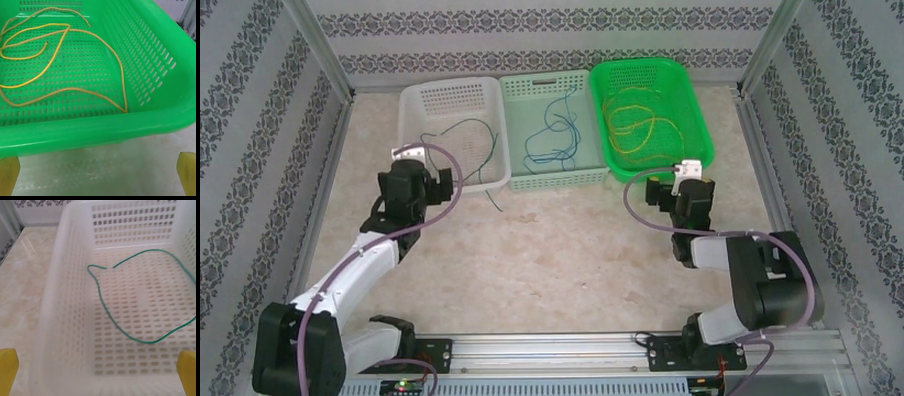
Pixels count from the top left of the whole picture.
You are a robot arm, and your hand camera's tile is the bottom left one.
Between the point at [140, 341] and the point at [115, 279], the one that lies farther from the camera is the point at [115, 279].
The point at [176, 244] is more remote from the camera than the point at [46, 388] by 22 centimeters.
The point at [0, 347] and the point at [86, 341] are 15 centimeters apart.
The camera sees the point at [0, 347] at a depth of 26 centimeters.
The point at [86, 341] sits 25 centimeters from the camera.
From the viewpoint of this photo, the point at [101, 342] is 25 centimeters away.
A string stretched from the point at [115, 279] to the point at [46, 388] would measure 23 centimeters.
